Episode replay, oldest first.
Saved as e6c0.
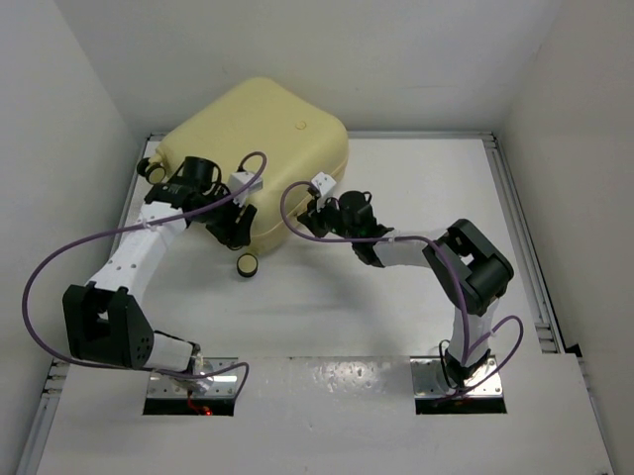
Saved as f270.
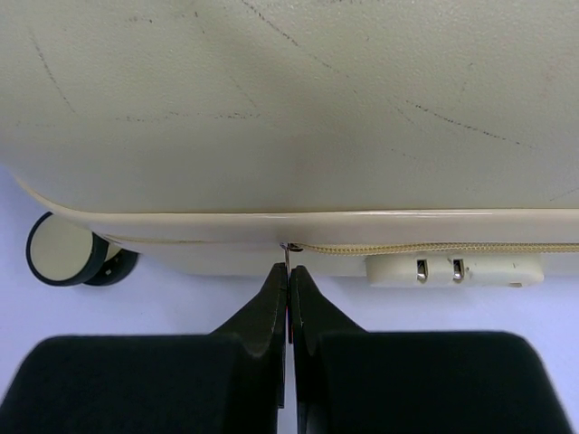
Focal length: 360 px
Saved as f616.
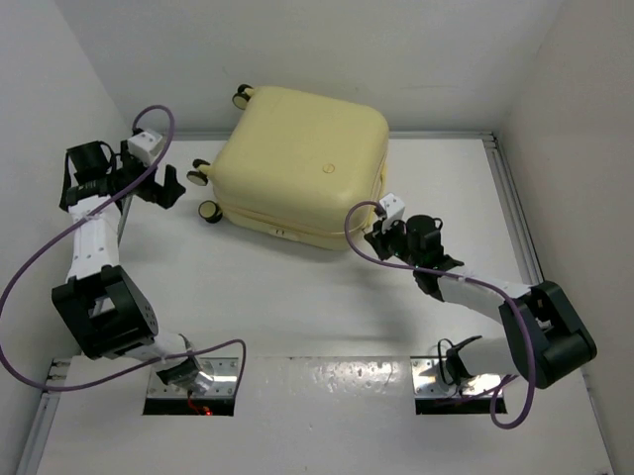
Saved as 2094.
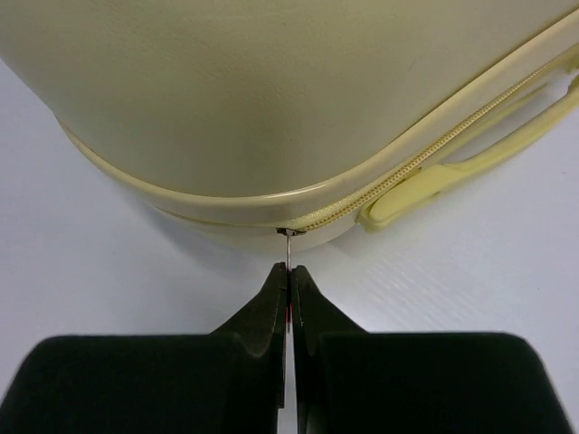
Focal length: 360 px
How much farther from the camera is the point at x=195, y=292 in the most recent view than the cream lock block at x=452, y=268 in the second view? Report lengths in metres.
0.081
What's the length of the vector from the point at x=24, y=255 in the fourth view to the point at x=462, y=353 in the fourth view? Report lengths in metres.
0.313
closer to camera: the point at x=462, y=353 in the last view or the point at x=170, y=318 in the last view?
point at x=462, y=353 in the last view
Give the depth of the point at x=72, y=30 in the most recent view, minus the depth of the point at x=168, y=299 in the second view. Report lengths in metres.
-0.181
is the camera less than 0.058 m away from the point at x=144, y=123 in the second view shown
no
